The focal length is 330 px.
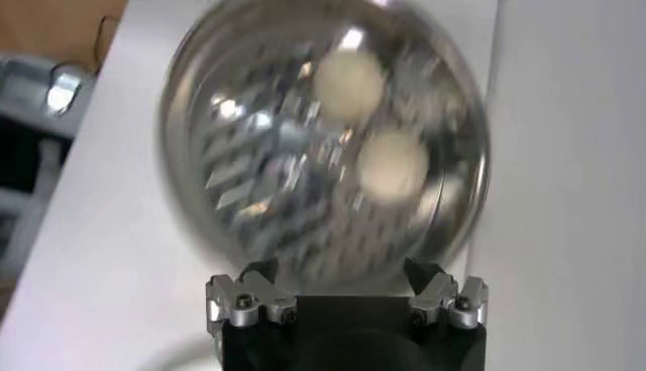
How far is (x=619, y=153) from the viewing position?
0.601m

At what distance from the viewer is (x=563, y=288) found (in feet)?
1.803

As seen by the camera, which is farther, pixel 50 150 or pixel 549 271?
pixel 50 150

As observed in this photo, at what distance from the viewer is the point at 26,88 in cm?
85.2

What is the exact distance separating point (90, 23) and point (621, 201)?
1.507 metres

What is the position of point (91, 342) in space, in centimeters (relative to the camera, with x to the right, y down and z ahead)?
(-28.6, 18.9, 39.8)

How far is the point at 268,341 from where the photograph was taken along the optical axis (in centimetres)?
13.3

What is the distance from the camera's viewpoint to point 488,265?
0.523 metres

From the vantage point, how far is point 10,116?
0.796m

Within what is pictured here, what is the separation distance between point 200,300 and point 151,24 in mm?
394

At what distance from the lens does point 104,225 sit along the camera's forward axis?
1.375ft

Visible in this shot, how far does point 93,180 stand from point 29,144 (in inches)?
21.27

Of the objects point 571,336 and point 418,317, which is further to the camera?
point 571,336

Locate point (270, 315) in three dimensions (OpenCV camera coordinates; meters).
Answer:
(-0.025, 0.057, 0.147)

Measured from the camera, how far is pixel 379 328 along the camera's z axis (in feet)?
0.469

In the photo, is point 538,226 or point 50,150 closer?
point 538,226

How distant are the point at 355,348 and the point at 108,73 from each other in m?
0.496

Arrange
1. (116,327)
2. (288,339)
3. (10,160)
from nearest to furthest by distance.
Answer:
(288,339) < (116,327) < (10,160)

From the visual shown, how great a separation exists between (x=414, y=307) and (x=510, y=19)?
0.661m

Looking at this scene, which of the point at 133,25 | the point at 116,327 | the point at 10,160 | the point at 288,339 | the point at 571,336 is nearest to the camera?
the point at 288,339

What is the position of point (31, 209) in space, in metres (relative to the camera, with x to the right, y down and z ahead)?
(-0.701, 0.053, 0.779)

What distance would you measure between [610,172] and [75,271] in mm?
854

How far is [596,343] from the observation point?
0.540 m
